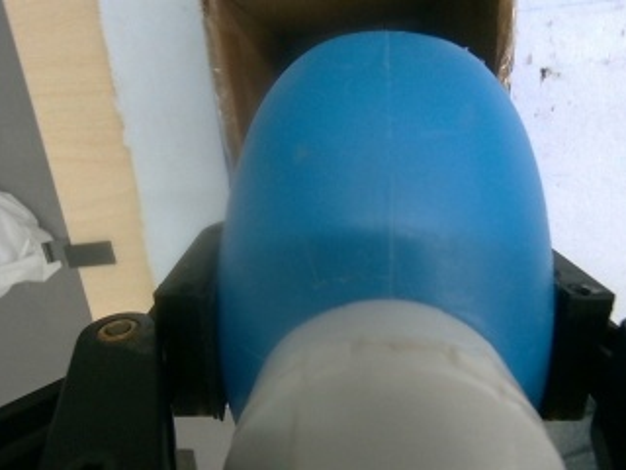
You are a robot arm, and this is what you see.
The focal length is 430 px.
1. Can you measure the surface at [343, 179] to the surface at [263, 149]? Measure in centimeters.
Close to 2 cm.
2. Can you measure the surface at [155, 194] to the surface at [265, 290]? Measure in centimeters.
Close to 30 cm.
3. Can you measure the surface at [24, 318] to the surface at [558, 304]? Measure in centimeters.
Close to 144 cm.
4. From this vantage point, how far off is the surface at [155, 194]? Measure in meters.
Somewhere near 0.35 m.
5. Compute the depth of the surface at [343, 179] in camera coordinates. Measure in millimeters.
70 mm from the camera.
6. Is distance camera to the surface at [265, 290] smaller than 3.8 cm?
no
